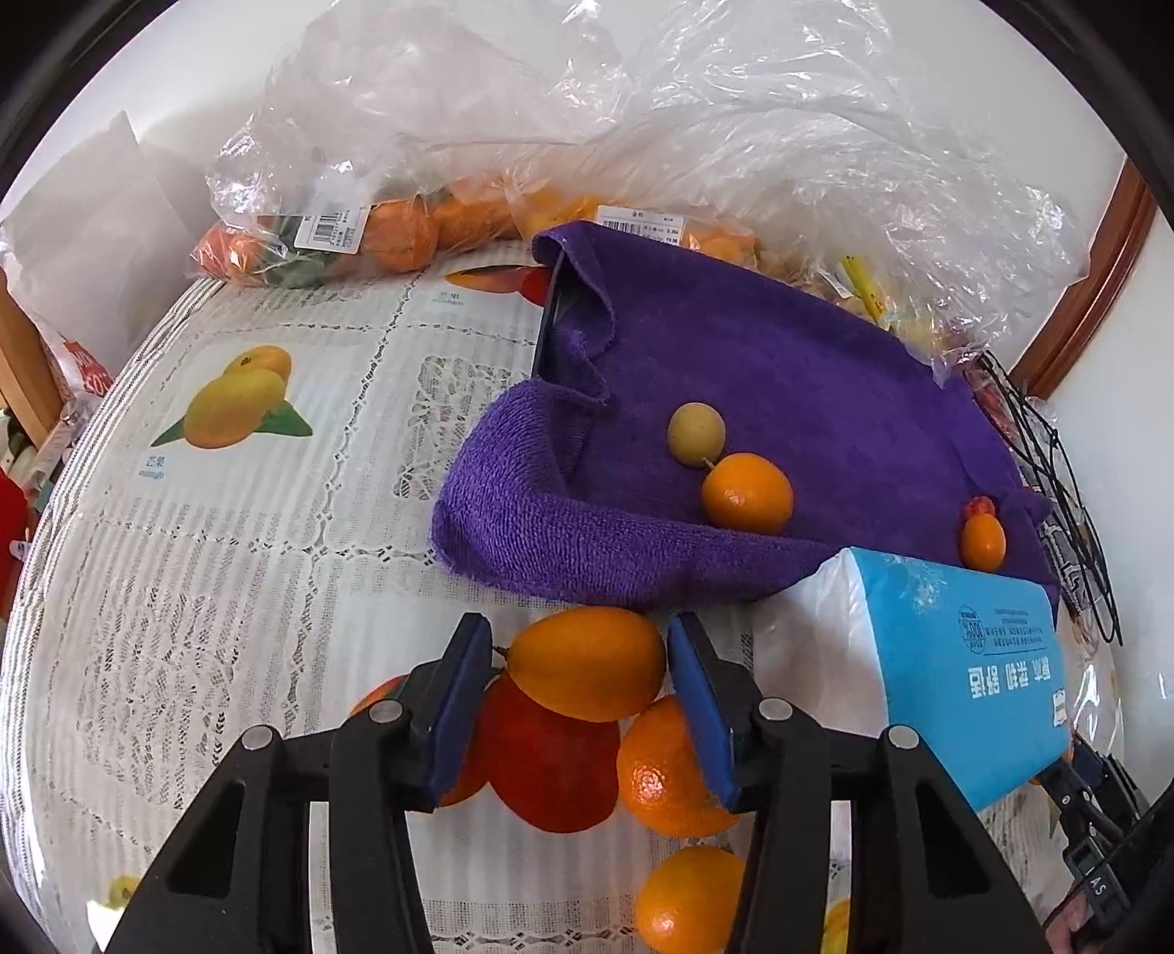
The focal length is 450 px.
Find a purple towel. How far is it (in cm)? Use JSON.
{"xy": [564, 498], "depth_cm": 11.8}
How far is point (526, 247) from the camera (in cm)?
27.2
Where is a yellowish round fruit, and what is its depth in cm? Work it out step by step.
Pixel: (695, 425)
Edge pixels: (696, 402), (696, 467)
Size in the image = 467 − 402 = 65 px
Actual size ≈ 2.5 cm
Depth = focal length × actual size / size in the image = 450 × 2.5 / 65 = 17.3 cm
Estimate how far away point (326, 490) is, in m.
0.144
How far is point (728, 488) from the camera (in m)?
0.148
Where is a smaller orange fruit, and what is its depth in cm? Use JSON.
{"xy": [748, 494], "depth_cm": 14.5}
